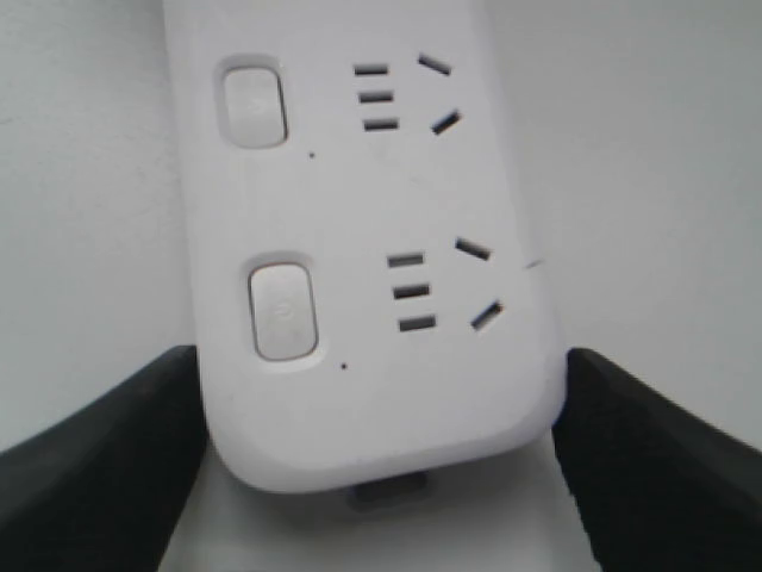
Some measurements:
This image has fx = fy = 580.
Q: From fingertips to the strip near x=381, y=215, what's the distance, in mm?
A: 42
